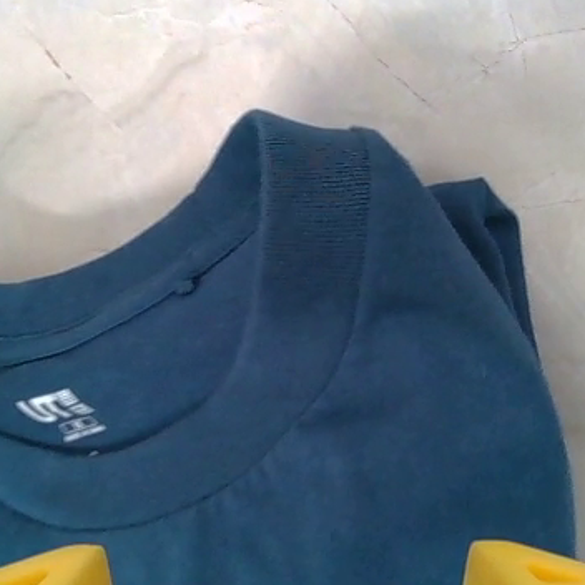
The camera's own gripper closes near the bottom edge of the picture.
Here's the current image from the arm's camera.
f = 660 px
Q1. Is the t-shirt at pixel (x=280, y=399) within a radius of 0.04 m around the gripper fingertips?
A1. no

